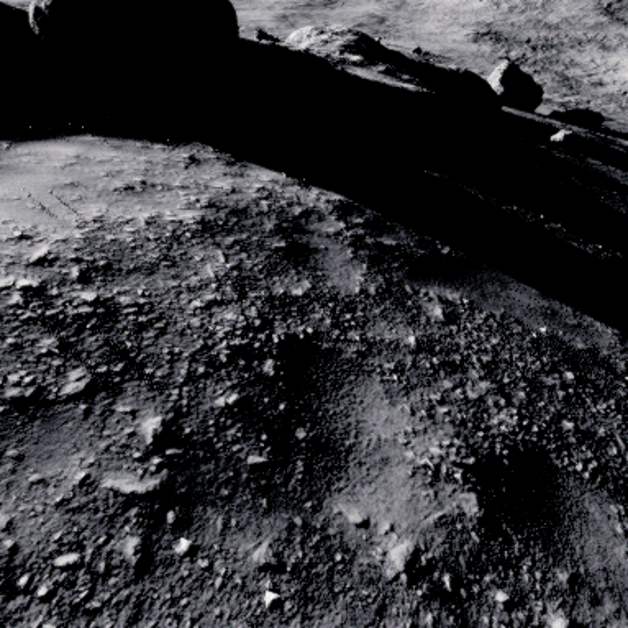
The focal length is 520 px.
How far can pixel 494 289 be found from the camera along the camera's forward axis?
4.63 m

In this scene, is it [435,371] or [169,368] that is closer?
[169,368]

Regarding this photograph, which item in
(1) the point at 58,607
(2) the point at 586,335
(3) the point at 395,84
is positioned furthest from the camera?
(3) the point at 395,84

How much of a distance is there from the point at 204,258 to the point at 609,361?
301 cm

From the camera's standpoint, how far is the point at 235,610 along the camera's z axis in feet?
5.24

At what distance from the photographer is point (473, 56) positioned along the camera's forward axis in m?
71.3

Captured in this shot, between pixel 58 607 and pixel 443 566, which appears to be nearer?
pixel 58 607

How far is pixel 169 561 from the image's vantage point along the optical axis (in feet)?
5.33

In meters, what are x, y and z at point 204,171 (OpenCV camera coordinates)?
(-1.12, -1.44, 5.04)

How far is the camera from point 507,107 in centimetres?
3175

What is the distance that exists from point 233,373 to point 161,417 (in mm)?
466

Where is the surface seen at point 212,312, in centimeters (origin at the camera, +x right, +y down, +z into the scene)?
(-56, -2, 279)

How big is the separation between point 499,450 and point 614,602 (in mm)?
675

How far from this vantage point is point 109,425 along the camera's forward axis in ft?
6.31

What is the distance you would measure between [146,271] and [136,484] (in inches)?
55.8

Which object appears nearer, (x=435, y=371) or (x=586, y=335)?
(x=435, y=371)

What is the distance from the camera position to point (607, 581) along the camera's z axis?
2291mm

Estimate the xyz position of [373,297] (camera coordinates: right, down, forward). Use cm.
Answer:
(37, -13, 366)

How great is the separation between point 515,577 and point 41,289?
2270mm

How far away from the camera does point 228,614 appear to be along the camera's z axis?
1581 millimetres

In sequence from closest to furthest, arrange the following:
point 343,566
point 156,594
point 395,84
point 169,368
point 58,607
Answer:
point 58,607 → point 156,594 → point 343,566 → point 169,368 → point 395,84

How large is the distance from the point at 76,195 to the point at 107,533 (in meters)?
2.66

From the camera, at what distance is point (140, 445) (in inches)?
75.2
